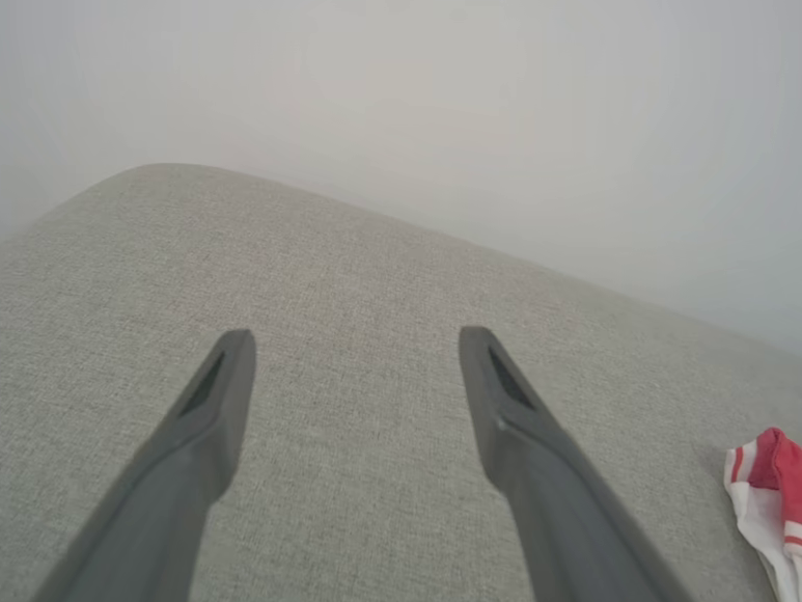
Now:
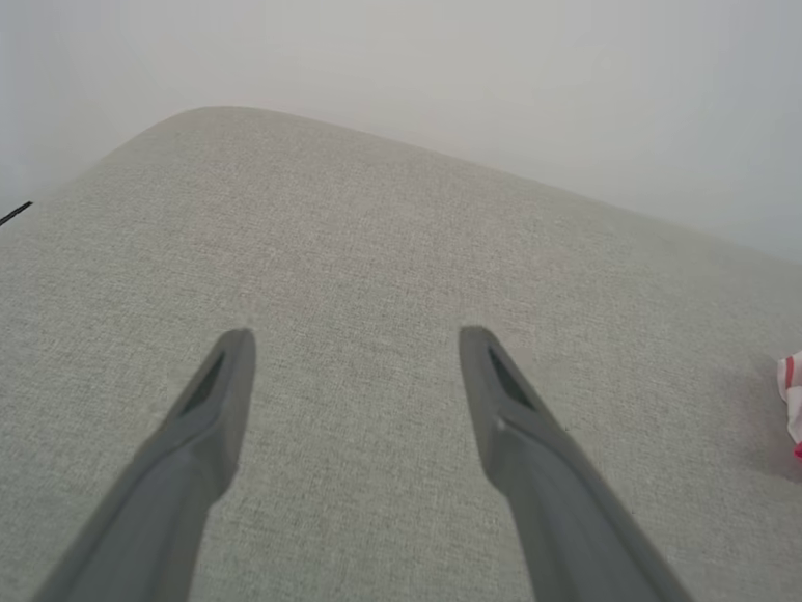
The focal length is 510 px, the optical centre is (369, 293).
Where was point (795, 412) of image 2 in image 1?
[741, 509]
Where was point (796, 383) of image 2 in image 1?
[741, 477]
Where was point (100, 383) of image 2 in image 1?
out of view
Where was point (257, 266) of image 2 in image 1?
[184, 345]
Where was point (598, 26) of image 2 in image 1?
[548, 100]
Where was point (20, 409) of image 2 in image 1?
out of view
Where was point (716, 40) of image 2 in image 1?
[660, 117]
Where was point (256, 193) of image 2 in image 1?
[194, 262]
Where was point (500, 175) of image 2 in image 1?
[450, 244]
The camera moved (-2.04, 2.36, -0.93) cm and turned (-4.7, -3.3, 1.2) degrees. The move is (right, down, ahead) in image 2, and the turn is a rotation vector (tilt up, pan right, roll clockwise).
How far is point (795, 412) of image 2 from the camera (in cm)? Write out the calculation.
In image 1: (741, 509)
Lens distortion: too large to triangulate
Depth ≈ 27.5 cm
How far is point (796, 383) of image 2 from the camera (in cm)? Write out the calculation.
In image 1: (741, 477)
Lens distortion: too large to triangulate
Depth ≈ 28.7 cm
